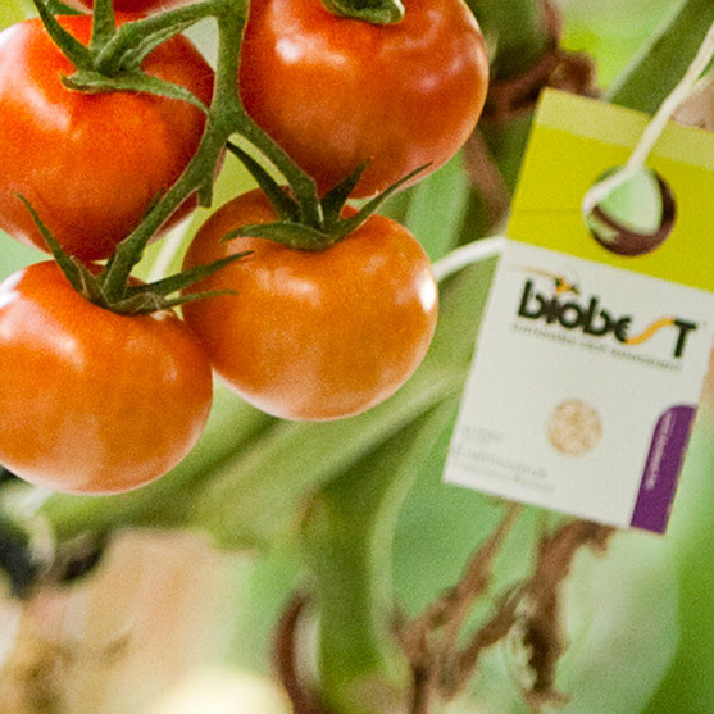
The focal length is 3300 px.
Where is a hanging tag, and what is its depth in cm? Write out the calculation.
Position in the image: (601, 317)
Edges: (554, 505), (642, 118)
Size in pixels = sqrt((642 - 554)**2 + (505 - 118)**2) = 397 px
True size ~ 6.7 cm
Depth = focal length * true size / size in pixels = 3300 * 6.7 / 397 = 55.7 cm
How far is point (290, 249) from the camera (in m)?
0.505
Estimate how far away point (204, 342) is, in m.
0.512
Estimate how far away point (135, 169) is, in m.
0.499
